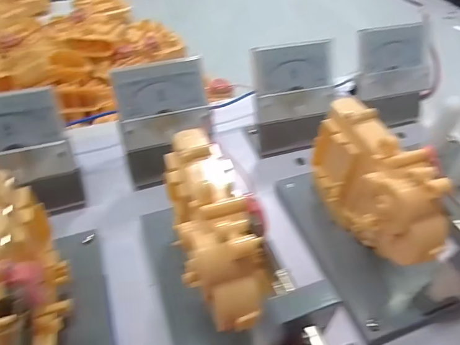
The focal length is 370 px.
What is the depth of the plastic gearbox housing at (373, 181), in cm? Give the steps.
Edge pixels: (314, 140), (448, 233)
Actual span ~ 9.3 cm
Apparent span = sqrt((448 - 314)**2 + (233 - 140)**2) = 163 px
Depth = focal length * actual span / apparent span = 370 * 9.3 / 163 = 21.1 cm
